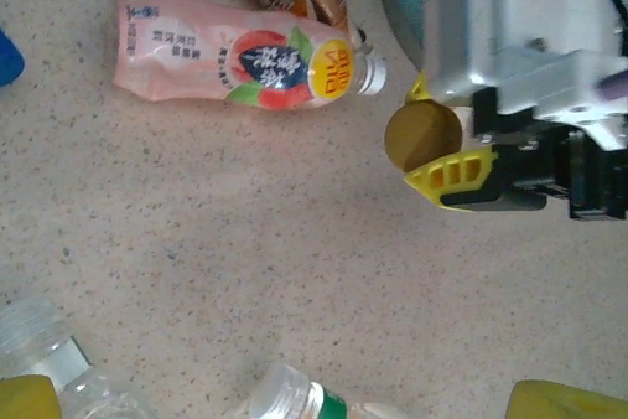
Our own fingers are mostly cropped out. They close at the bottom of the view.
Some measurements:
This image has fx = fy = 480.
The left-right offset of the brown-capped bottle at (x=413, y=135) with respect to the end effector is 7 cm right.
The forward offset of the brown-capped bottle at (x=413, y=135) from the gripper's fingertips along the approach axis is 19 cm.
